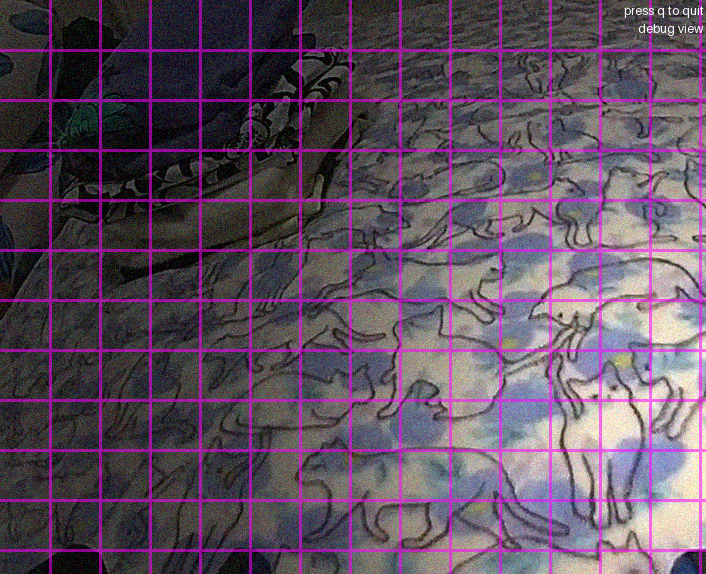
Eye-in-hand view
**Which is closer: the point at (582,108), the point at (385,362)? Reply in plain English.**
Looking at the point at (582,108) and the point at (385,362), the camera sits closer to the point at (385,362).

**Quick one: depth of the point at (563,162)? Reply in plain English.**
From where the picture was taken, the point at (563,162) is about 0.519 m away.

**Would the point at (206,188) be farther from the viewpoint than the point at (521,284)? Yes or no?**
Yes.

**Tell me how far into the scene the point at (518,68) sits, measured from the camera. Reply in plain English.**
The point at (518,68) is at a depth of 0.727 m.

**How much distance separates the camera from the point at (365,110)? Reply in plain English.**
In this image, the depth of the point at (365,110) is roughly 0.775 m.

